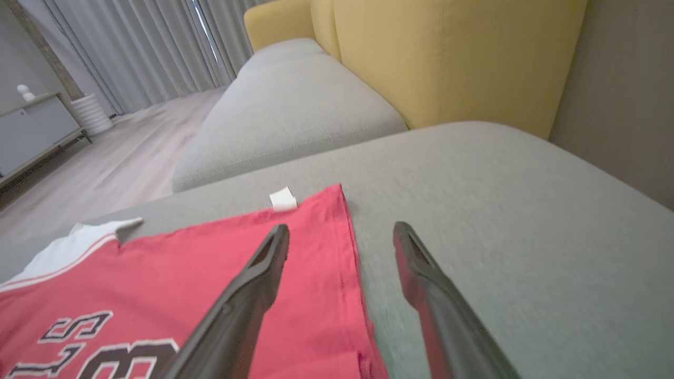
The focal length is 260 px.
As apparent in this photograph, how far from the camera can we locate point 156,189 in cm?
131.6

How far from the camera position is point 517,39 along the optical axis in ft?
1.450

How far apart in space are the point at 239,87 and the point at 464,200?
41.45 inches

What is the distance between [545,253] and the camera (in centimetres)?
19.9

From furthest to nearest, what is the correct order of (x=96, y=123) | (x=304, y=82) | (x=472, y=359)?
(x=96, y=123) > (x=304, y=82) > (x=472, y=359)

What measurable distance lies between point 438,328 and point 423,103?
566 mm

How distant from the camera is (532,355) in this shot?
14.9cm

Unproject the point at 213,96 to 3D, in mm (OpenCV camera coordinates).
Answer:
(-1364, -1271, 2833)

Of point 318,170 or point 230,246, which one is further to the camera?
point 318,170

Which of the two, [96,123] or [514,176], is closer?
[514,176]

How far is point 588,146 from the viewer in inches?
20.37

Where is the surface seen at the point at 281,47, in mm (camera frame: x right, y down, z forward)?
(-427, -1269, 1982)

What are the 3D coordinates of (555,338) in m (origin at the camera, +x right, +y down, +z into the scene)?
(0.134, 0.078, 0.154)

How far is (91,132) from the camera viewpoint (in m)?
2.548

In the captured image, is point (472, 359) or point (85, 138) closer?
point (472, 359)

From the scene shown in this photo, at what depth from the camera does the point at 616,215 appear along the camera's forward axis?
220mm

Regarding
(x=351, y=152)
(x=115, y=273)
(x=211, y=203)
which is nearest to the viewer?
(x=115, y=273)

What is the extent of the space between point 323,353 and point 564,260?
7.57 inches

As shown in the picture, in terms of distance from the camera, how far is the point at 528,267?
0.193 metres

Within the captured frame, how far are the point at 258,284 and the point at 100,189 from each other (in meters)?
1.949

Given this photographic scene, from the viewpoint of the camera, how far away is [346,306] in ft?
0.611

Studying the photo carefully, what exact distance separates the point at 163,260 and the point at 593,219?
410mm

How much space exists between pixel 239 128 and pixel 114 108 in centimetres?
375.8
